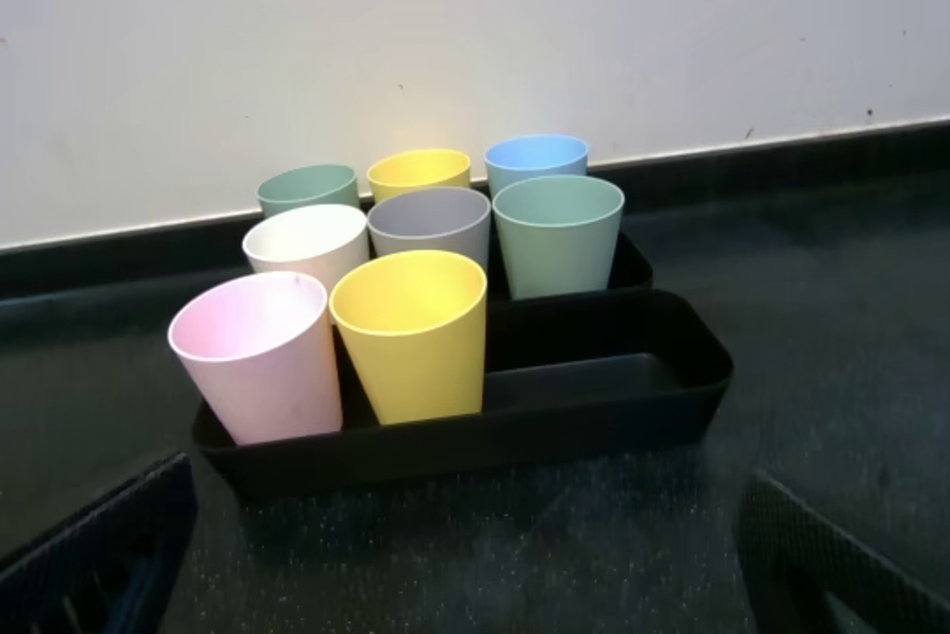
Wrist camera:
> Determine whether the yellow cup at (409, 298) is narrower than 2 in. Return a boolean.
false
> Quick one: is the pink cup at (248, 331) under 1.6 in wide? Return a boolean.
false
